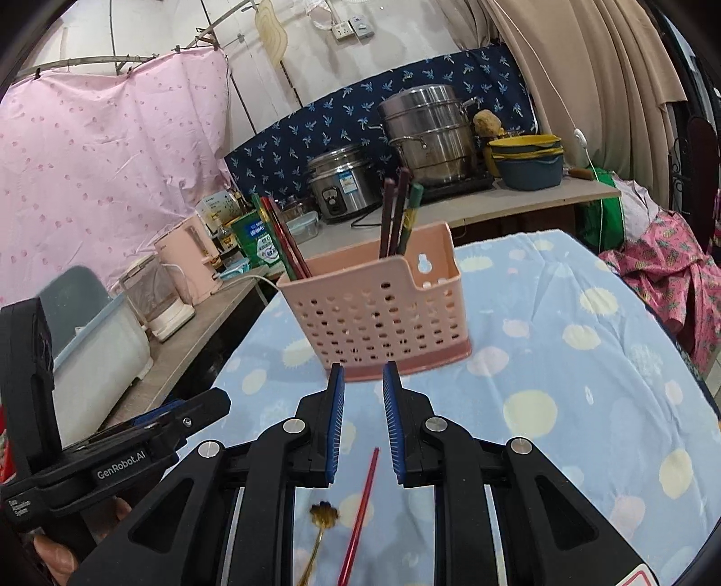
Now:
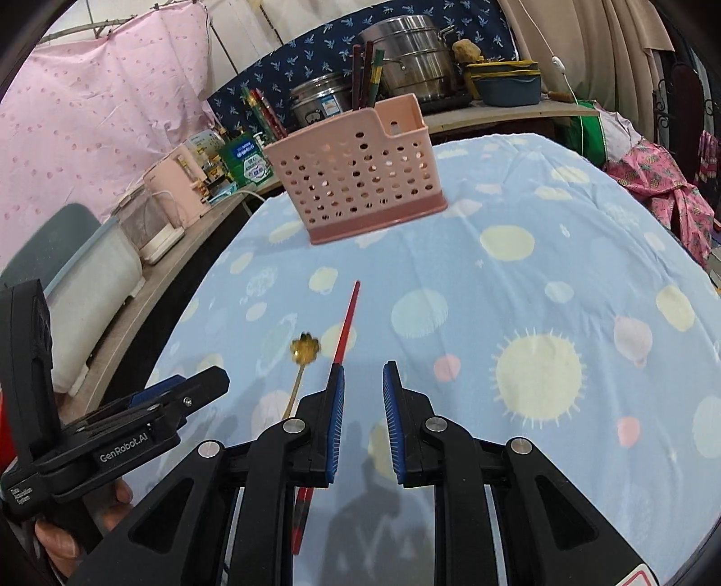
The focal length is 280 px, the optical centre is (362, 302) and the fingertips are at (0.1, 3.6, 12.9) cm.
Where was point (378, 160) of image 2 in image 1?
[404, 312]
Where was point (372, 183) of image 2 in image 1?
[396, 334]
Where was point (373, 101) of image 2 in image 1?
[403, 245]
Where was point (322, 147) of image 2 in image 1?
[344, 295]
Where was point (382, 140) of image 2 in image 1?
[410, 292]
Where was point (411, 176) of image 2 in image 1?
[437, 328]
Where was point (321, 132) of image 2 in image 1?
[342, 279]
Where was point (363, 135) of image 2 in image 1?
[390, 285]
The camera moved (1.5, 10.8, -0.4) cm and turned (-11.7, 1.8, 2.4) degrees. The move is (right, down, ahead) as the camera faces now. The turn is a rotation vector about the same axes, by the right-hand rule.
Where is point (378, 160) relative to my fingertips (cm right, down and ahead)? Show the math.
In image 1: (404, 312)
Lens distortion: too large to triangulate
Estimated depth: about 28.0 cm
Right of the camera: about 1.8 cm
Down from the camera: about -15.7 cm
From the fingertips = (right, down, depth) - fingertips = (1.8, -15.7, 28.0) - (0.1, 3.6, 12.9) = (1.7, -19.3, 15.1) cm
Would the fingertips close on that exact spot? no
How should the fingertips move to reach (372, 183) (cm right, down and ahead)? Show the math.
In image 1: (396, 334)
Lens distortion: too large to triangulate
Estimated depth: about 30.0 cm
Right of the camera: about 1.2 cm
Down from the camera: about -13.6 cm
From the fingertips = (right, down, depth) - fingertips = (1.2, -13.6, 30.0) - (0.1, 3.6, 12.9) = (1.1, -17.2, 17.1) cm
Would the fingertips close on that exact spot? no
